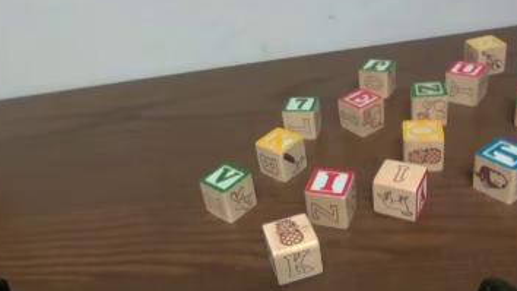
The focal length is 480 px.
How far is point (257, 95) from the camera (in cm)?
54.1
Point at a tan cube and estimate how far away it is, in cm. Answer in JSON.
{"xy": [295, 255], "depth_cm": 29.4}
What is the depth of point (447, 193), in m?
0.351
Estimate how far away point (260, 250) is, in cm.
33.7
